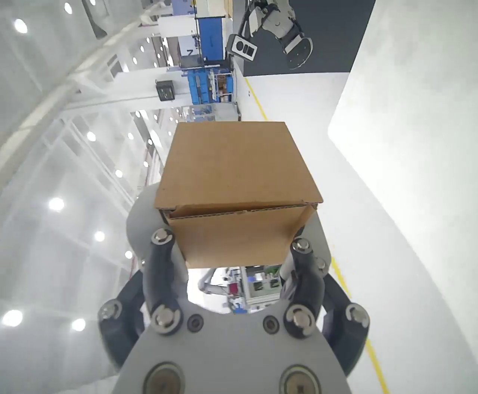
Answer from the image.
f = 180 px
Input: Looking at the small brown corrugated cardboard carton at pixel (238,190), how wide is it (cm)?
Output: 8.2
